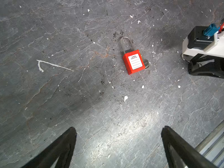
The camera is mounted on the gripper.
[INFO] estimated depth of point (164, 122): 23 cm
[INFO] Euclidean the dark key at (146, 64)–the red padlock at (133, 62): 5 cm
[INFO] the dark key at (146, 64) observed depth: 24 cm
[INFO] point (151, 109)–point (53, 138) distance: 21 cm
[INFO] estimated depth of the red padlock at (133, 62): 21 cm
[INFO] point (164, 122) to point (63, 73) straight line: 26 cm
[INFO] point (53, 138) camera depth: 19 cm
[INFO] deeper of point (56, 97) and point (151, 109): point (151, 109)
